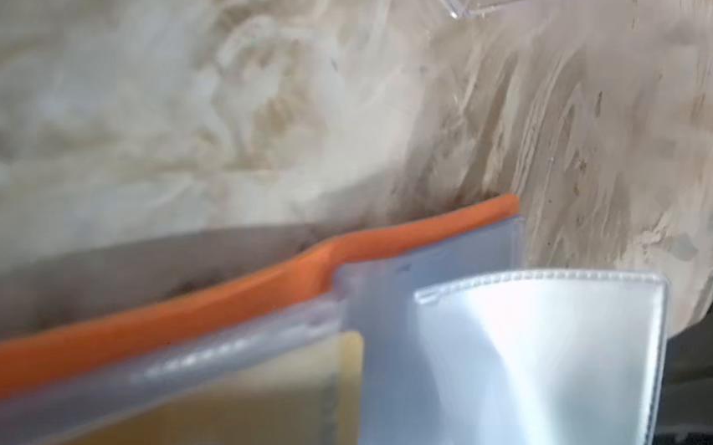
<question>depth of point column 694, row 372</question>
<answer>The depth is 0.113 m.</answer>
<question>Need depth of point column 301, row 184 from the camera.</question>
<answer>Depth: 0.098 m.</answer>
<question>Depth reading at point column 375, row 56?</question>
<answer>It's roughly 0.107 m from the lens.</answer>
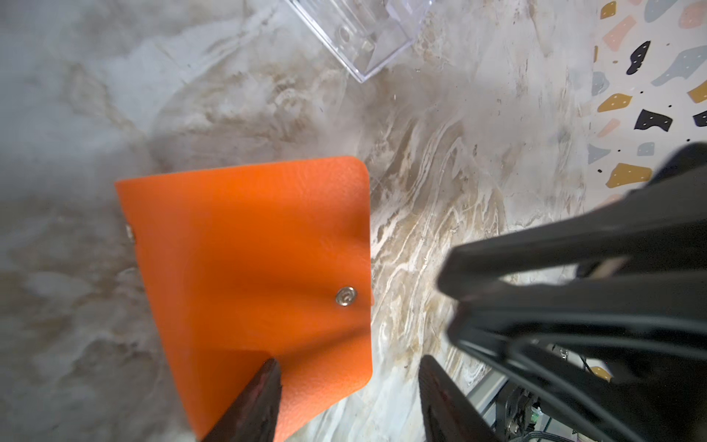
<question>depth of point column 405, row 366</question>
<answer>The depth is 0.172 m.</answer>
<question>Need depth of point column 244, row 119 from the camera.</question>
<answer>Depth: 0.099 m.</answer>
<question>Depth reading at point column 297, row 394?</question>
<answer>It's roughly 0.103 m from the lens.</answer>
